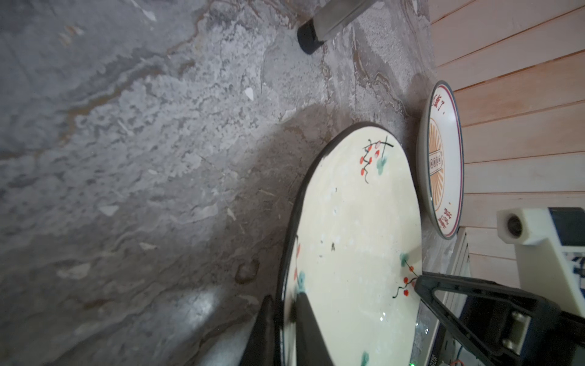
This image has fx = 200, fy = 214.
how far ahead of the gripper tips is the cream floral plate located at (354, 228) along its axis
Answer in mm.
60 mm.

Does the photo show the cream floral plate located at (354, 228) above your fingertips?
Yep.

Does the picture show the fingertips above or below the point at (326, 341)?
Above.

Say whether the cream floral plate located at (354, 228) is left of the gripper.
Nope.

